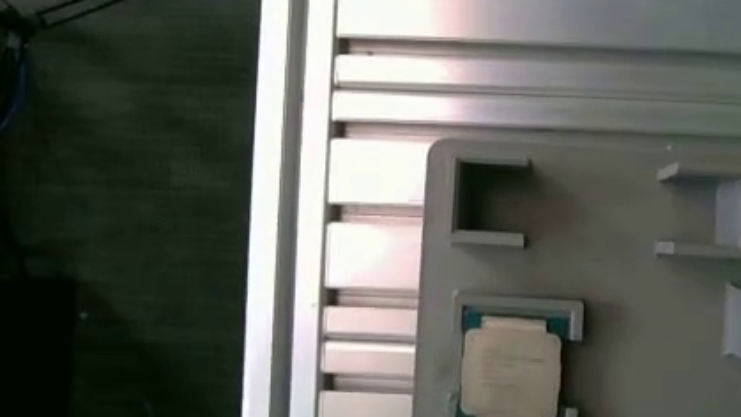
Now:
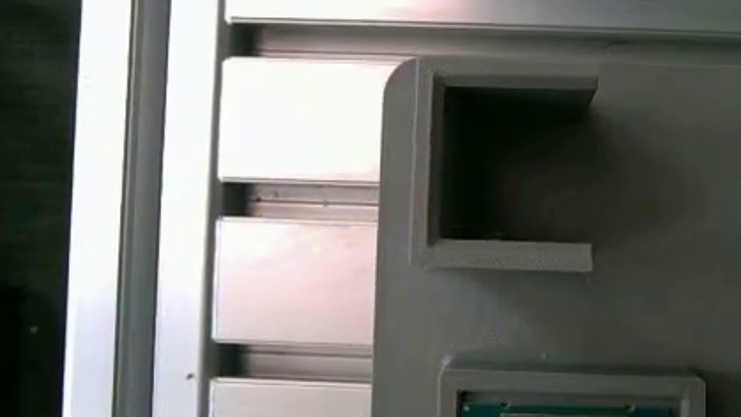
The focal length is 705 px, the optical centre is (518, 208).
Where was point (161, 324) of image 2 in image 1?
[300, 279]
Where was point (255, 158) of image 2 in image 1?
[349, 191]
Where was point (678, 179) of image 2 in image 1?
[571, 204]
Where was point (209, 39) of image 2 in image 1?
[323, 130]
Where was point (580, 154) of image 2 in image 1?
[521, 191]
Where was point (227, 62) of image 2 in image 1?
[333, 141]
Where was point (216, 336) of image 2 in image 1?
[327, 284]
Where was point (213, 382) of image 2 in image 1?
[326, 308]
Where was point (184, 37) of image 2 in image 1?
[312, 127]
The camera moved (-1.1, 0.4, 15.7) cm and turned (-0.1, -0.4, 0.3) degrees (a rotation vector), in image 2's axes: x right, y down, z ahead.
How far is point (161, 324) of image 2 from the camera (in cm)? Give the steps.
Match in image 1: (300, 279)
Lens distortion: small
With the camera's turn undone = (300, 279) rotated by (0.1, 0.4, -0.3) degrees = (306, 279)
Disparity in x = 306 - 161 = 145 px
Pixels from centre = 306 - 518 = -212 px
Depth = (focal length * move right - pixels from centre * move ahead) / disparity = (705 * (-1.1) - (-212) * 15.7) / 145 = (-775.5 - (-3328.4)) / 145 = 2552.9 / 145 = 17.6 cm
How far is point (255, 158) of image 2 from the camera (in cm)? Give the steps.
Match in image 1: (349, 191)
Lens distortion: small
With the camera's turn undone = (349, 191) rotated by (0.1, 0.4, -0.3) degrees = (354, 191)
Disparity in x = 354 - 255 = 99 px
Pixels from centre = 354 - 518 = -164 px
Depth = (focal length * move right - pixels from centre * move ahead) / disparity = (705 * (-1.1) - (-164) * 15.7) / 99 = (-775.5 - (-2574.8)) / 99 = 1799.3 / 99 = 18.2 cm
